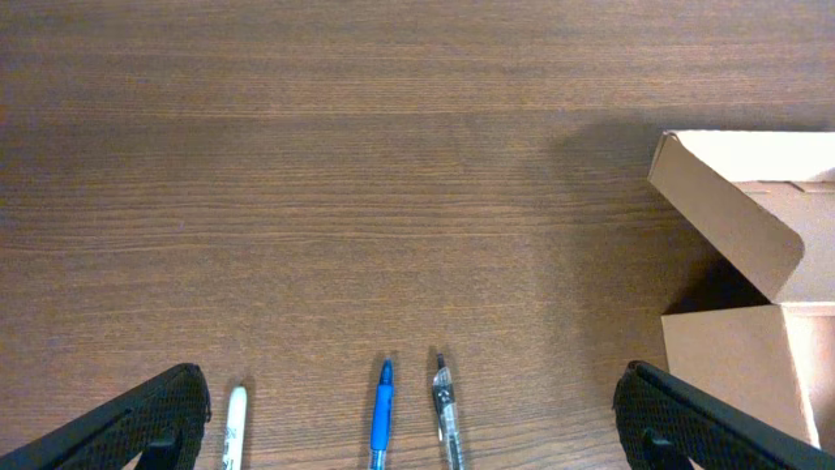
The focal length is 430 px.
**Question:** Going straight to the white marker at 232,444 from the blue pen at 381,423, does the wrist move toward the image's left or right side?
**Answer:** left

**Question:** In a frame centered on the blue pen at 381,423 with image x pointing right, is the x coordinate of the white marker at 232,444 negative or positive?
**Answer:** negative

